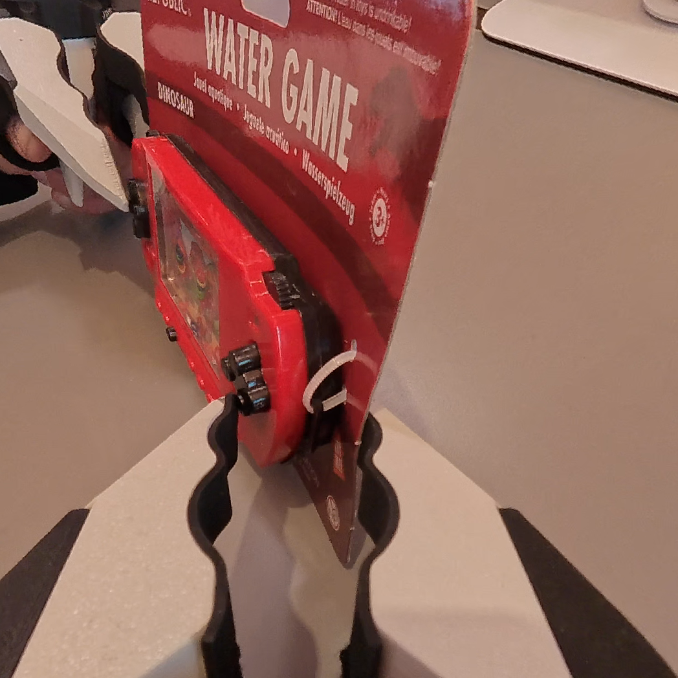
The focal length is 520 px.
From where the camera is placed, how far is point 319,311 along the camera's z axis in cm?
12.6

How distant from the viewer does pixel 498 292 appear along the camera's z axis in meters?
0.235

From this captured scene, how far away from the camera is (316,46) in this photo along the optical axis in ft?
0.400

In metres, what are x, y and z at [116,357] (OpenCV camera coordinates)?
(-0.116, 0.012, 0.267)

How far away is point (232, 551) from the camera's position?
0.178 meters

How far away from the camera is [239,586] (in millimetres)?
168

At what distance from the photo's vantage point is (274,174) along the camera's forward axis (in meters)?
0.146

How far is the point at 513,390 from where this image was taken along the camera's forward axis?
7.86 inches

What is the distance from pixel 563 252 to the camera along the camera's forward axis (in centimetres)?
24.2

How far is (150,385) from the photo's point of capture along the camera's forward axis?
0.809ft

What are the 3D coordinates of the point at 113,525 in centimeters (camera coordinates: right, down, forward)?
(-3.8, 3.2, 8.1)

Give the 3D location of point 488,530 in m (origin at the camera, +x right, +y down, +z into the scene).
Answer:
(0.025, 0.033, 0.086)
